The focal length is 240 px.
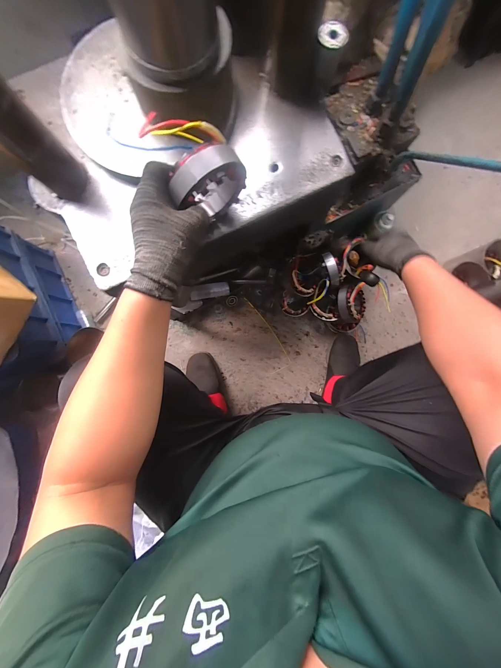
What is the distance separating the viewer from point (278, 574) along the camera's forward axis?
0.202 metres

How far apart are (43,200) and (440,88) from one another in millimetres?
1281

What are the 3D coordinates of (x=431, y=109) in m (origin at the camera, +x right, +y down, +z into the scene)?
(0.634, -0.787, 0.854)

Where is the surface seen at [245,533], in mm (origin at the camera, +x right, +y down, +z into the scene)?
(-5, 181, 221)

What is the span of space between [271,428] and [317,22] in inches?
22.28

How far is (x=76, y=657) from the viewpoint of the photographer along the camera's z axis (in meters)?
0.161

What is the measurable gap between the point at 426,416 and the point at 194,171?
484 millimetres

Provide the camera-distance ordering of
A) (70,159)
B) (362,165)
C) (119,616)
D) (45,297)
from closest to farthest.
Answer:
(119,616) < (70,159) < (362,165) < (45,297)

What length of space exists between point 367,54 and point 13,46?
2.878 ft

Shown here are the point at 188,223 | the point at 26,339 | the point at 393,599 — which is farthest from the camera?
the point at 26,339

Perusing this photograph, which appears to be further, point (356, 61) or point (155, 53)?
point (356, 61)

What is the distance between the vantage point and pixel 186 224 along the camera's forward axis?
27.4 centimetres

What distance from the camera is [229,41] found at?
1.041ft

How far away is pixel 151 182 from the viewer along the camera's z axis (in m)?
0.273

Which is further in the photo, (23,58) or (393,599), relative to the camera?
(23,58)

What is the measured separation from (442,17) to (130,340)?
1.932 feet

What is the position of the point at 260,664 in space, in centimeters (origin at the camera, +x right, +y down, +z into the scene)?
(0.6, 18.8, 13.9)

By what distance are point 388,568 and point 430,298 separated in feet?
1.127

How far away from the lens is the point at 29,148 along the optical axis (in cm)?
31.1

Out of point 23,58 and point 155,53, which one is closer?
point 155,53

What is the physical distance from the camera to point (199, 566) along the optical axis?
0.195 metres

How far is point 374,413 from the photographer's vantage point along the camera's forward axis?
1.470 ft

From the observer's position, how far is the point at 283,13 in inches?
12.60
